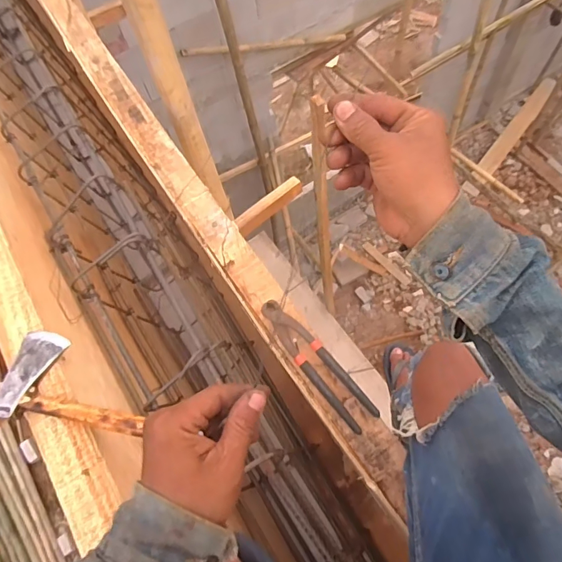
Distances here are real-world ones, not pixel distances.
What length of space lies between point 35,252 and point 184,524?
0.621m

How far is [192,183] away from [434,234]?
0.551 metres

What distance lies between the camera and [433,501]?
1.483 feet

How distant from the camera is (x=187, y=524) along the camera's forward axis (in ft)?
0.877

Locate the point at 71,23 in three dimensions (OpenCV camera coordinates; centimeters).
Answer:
(-41.6, -52.0, 92.3)

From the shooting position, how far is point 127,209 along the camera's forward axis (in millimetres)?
1342

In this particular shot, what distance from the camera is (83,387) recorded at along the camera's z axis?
62.6 centimetres

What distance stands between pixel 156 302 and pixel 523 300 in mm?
1075

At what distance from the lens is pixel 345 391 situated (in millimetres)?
588

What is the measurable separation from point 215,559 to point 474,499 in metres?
0.275

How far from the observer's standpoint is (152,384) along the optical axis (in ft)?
2.764

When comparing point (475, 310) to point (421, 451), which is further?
point (421, 451)

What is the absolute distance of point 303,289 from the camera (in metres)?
2.715

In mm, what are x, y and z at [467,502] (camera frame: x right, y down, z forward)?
(188, 223, 423)

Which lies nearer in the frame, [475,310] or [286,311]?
[475,310]

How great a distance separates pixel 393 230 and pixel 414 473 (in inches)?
13.01

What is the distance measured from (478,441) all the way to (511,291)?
10.19 inches

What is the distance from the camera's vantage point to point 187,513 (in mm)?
269

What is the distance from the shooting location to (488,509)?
40.9 centimetres

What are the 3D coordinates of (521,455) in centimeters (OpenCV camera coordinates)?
(25.4, 18.3, 43.7)

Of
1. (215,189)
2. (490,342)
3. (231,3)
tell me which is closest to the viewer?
(490,342)

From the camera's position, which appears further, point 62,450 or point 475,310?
point 62,450

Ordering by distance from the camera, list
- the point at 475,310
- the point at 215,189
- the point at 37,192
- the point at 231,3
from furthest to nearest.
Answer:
the point at 231,3, the point at 215,189, the point at 37,192, the point at 475,310
